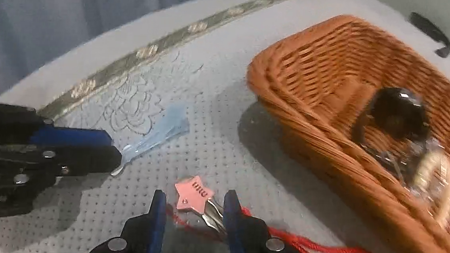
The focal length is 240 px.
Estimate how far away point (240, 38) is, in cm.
27.9
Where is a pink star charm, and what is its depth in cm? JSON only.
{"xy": [193, 194], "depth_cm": 13.8}
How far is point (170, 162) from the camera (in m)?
0.167
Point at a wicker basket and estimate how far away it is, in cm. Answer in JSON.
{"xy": [317, 78], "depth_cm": 17.3}
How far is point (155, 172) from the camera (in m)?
0.162
